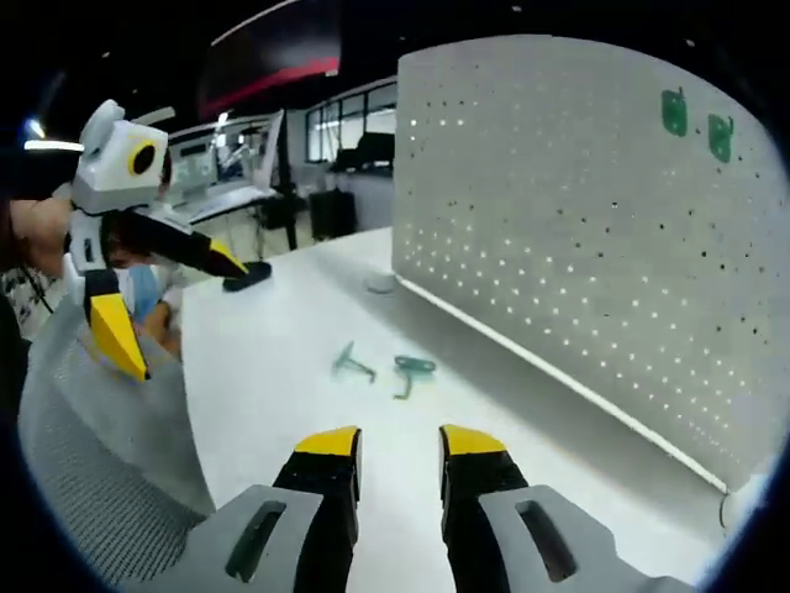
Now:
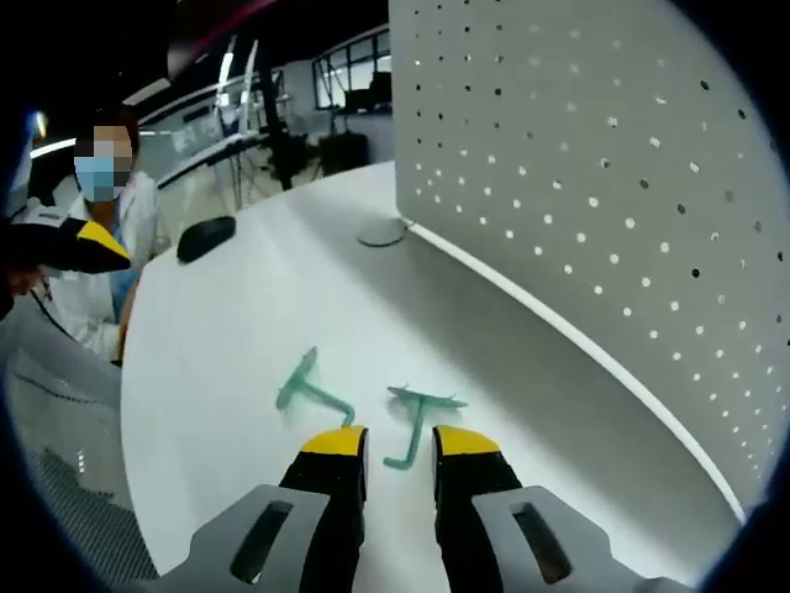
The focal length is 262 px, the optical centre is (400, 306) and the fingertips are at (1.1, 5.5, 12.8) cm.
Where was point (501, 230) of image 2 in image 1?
[471, 289]
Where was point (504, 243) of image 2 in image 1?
[474, 298]
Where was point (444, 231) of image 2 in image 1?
[425, 285]
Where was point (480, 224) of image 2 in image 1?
[457, 285]
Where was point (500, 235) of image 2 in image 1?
[470, 292]
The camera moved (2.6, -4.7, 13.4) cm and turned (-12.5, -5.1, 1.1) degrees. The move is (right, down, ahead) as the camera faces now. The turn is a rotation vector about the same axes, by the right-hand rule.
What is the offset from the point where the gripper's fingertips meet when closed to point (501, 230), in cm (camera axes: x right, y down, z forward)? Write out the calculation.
Match in image 1: (471, 289)
Lens distortion: too large to triangulate
Estimated depth ≈ 18.3 cm
Right of the camera ≈ 7.7 cm
Down from the camera ≈ -5.8 cm
Offset = (right, down, depth) − fingertips = (7.7, -5.8, 18.3) − (1.1, 5.5, 12.8) = (6.6, -11.3, 5.5) cm
Between the fingers? no
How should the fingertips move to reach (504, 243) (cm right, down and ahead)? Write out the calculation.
Match in image 1: (474, 298)
Lens distortion: too large to triangulate
Estimated depth ≈ 18.8 cm
Right of the camera ≈ 8.1 cm
Down from the camera ≈ -4.8 cm
Offset = (right, down, depth) − fingertips = (8.1, -4.8, 18.8) − (1.1, 5.5, 12.8) = (7.0, -10.3, 6.0) cm
Between the fingers? no
